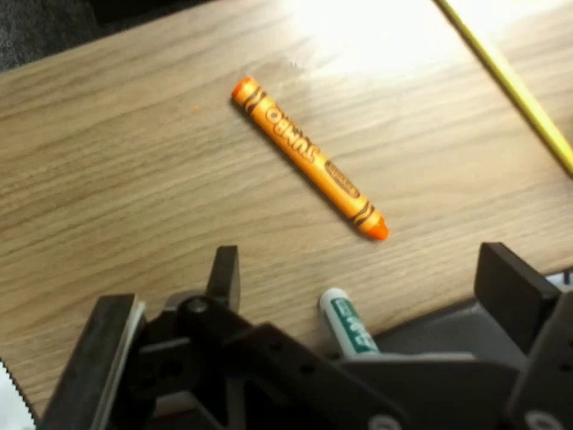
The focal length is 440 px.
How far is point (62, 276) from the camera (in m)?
0.268
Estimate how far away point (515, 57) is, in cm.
24.8
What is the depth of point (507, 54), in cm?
24.8
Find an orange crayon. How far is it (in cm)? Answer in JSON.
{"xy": [311, 160], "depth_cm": 24.1}
